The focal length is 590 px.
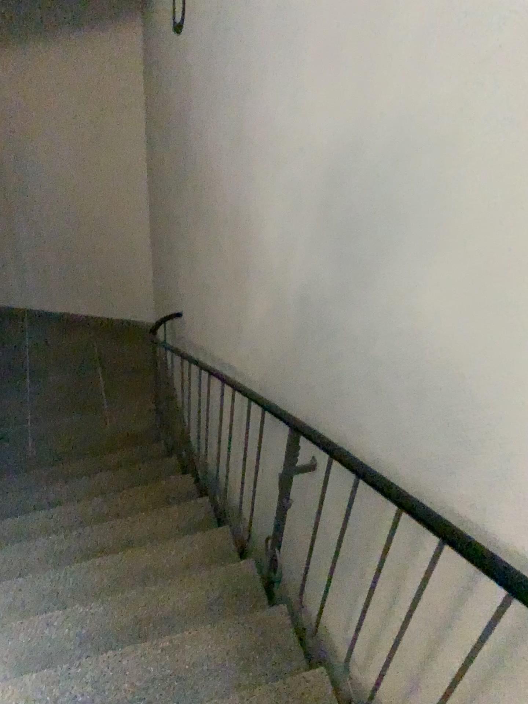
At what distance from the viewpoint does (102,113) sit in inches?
180

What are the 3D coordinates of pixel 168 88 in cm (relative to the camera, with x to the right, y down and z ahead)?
(-60, -162, 370)

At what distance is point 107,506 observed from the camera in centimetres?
325

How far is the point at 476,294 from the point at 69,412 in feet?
14.0

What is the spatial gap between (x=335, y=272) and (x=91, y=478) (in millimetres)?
2595

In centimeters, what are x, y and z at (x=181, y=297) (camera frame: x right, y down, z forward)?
(-57, -33, 411)

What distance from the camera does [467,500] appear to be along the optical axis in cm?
120

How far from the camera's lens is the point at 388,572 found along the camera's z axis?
5.24 feet

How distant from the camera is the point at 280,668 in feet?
6.39

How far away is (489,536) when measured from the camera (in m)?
1.15

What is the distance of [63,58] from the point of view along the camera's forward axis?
4348 millimetres

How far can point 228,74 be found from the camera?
2422 mm

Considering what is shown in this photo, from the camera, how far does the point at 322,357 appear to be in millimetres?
1863

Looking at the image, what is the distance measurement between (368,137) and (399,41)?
8.8 inches

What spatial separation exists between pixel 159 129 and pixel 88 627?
11.2ft

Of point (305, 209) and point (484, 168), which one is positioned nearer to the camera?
point (484, 168)

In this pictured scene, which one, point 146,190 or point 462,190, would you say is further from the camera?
point 146,190

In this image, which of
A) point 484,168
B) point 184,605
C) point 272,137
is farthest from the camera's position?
point 184,605

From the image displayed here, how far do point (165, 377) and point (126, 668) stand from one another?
227 cm

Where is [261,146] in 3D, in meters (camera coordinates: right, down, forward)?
(-0.01, -0.73, 2.14)

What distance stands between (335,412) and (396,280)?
0.57 metres

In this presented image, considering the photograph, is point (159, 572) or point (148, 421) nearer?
point (159, 572)

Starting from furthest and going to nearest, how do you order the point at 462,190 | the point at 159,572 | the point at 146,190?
the point at 146,190 → the point at 159,572 → the point at 462,190
